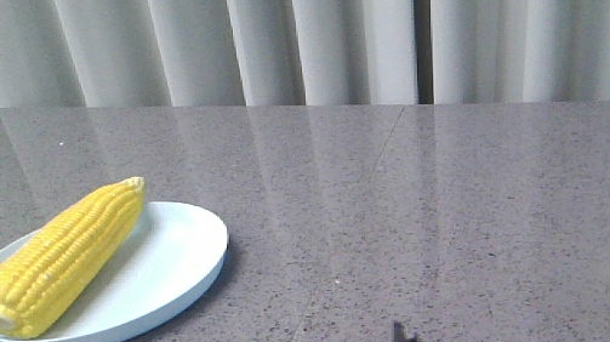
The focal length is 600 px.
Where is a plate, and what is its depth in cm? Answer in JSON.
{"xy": [167, 260], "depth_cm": 47.1}
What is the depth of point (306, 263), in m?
0.459
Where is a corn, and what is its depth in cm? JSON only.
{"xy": [46, 274], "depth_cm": 39.6}
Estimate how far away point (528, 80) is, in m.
0.743
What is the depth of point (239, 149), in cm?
67.9
